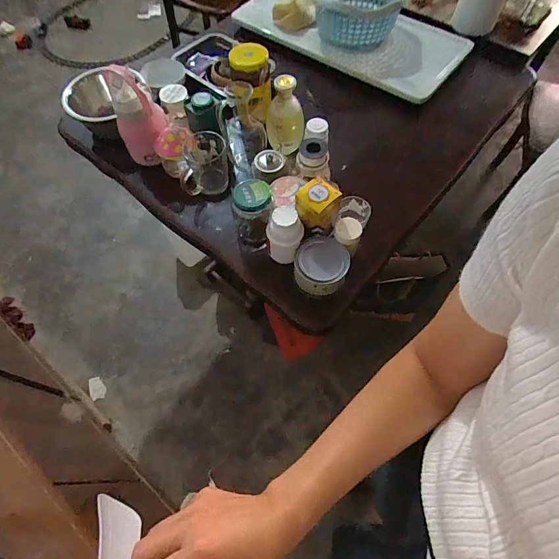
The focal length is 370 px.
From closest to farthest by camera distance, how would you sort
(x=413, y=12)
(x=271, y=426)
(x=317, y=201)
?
(x=317, y=201) < (x=413, y=12) < (x=271, y=426)

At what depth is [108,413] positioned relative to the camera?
1.306 metres

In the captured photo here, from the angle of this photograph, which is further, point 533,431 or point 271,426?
point 271,426

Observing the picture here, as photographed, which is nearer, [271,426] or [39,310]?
[271,426]

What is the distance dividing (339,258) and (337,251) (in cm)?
1.8

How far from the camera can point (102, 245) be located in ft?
5.223

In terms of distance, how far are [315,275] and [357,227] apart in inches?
4.71

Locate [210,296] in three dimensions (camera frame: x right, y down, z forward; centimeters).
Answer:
(-27.8, 6.8, 148.3)

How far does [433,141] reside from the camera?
3.132ft

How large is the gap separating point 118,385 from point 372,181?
1.124 metres

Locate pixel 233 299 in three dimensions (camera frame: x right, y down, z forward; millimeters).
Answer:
(-184, 81, 1477)

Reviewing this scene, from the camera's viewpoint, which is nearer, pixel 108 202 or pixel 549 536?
pixel 549 536

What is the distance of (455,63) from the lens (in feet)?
2.878

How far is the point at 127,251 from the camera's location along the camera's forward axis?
62.46 inches

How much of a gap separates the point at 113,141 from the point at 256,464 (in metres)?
1.046

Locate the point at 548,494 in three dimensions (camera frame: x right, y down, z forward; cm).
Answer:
(14.6, 11.7, 20.0)

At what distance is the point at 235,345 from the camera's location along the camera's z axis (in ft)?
4.735

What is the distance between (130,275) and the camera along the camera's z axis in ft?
5.132

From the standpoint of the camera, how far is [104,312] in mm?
1516

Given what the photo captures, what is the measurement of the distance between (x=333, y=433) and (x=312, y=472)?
0.042 m

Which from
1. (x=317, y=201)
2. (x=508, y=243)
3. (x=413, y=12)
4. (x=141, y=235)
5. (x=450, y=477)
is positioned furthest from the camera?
(x=141, y=235)

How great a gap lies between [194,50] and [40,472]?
949 millimetres

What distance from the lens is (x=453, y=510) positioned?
0.302m
